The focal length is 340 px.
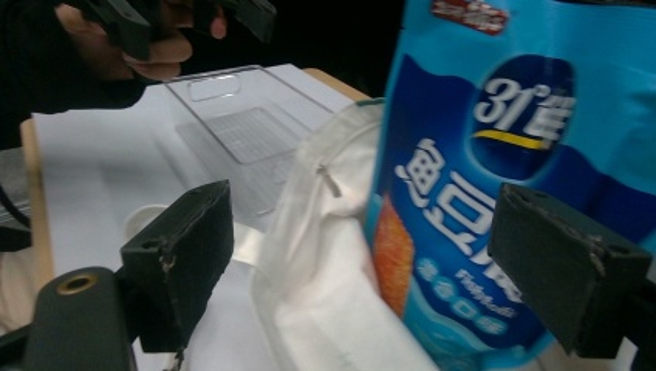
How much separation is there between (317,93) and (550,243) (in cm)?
64.0

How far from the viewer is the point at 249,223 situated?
1.238ft

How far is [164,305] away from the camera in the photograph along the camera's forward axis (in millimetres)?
62

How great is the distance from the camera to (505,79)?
6.55 inches

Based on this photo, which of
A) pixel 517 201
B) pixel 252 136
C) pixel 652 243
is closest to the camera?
pixel 517 201

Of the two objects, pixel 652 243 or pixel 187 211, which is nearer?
pixel 187 211

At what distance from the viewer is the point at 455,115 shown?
0.193 metres

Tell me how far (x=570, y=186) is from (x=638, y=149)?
0.029 meters

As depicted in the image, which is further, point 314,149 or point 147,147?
point 147,147

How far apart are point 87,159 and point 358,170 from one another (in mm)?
375

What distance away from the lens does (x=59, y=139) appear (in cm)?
48.1

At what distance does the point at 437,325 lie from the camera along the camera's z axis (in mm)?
218

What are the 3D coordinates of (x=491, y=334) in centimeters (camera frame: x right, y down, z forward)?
(9.6, 8.8, 19.6)

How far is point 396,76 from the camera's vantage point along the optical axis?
223mm

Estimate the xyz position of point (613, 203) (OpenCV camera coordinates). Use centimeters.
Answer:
(11.4, 0.7, 13.3)

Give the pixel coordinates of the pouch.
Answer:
(494, 192)

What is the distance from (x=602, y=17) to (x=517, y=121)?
5.1cm

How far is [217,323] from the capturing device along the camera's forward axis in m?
0.281

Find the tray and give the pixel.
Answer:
(240, 132)
